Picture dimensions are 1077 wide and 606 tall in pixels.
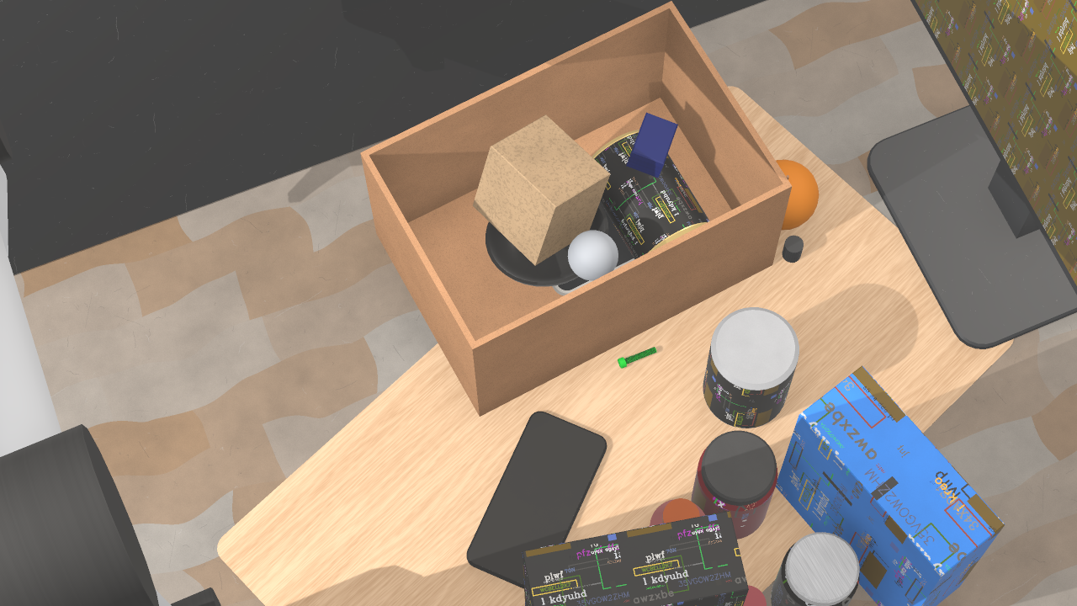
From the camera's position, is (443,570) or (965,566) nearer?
(965,566)

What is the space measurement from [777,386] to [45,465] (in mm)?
846

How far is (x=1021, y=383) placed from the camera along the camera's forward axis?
1.862 meters

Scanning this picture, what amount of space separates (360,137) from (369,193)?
47.7 cm

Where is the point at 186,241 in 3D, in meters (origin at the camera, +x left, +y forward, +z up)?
(0.321, 1.919, 0.056)

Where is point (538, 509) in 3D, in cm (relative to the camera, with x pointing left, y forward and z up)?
(0.0, 181.3, -17.8)

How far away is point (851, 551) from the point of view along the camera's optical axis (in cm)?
169.0

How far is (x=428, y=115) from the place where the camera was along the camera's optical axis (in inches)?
90.98

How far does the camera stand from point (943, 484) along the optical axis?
5.325 ft

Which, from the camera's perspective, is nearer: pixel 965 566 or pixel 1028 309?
pixel 965 566

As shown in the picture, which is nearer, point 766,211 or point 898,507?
point 898,507

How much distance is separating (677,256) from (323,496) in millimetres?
374

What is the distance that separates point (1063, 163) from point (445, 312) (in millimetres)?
519

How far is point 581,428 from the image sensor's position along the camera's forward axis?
72.45 inches

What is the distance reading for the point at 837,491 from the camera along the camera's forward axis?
5.527 ft

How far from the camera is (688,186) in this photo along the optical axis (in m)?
1.931

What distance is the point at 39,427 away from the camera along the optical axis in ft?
3.583
